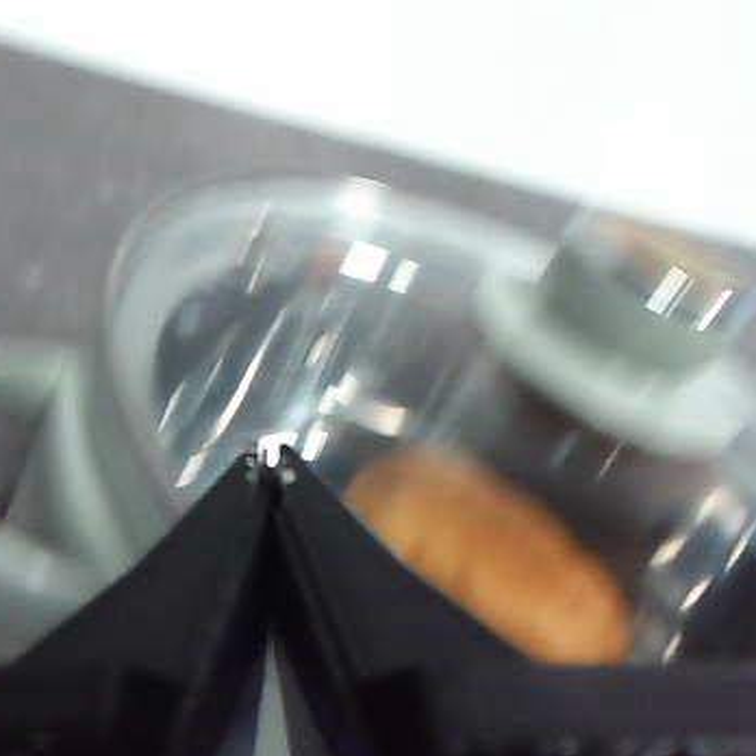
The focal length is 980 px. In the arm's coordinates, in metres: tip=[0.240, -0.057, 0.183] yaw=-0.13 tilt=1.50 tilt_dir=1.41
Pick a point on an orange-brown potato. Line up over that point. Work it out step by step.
Orange-brown potato: pixel (489, 548)
Where the gripper would land: below the picture
Error right in the picture ≈ 0.105 m
Error up in the picture ≈ 0.124 m
Picture right, in the arm's axes = (cos(yaw), sin(yaw)) = (cos(-0.13), sin(-0.13)) = (0.992, -0.130)
Picture up, in the arm's axes = (-sin(yaw), cos(yaw)) = (0.130, 0.992)
Move = error right × picture right + error up × picture up = 0.105 × (0.992, -0.130) + 0.124 × (0.130, 0.992) = (0.120, 0.109) m
Target = tip + move = (0.240, -0.057) + (0.120, 0.109) = (0.360, 0.052) m
Length of the move = √(0.120² + 0.109²) = 0.162 m
Lined up to begin with (within 0.02 m)? 0.162 ≥ 0.02, so no
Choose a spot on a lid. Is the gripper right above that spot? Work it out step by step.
Lid: pixel (296, 322)
Where the gripper would land: below the picture
Error right in the picture ≈ 0.036 m
Error up in the picture ≈ 0.182 m
Picture right, in the arm's axes = (cos(yaw), sin(yaw)) = (cos(-0.13), sin(-0.13)) = (0.992, -0.130)
Picture up, in the arm's axes = (-sin(yaw), cos(yaw)) = (0.130, 0.992)
Move = error right × picture right + error up × picture up = 0.036 × (0.992, -0.130) + 0.182 × (0.130, 0.992) = (0.059, 0.176) m
Target = tip + move = (0.240, -0.057) + (0.059, 0.176) = (0.299, 0.119) m
Length of the move = √(0.059² + 0.176²) = 0.186 m
Lined up (within 0.02 m)? 0.186 ≥ 0.02, so no
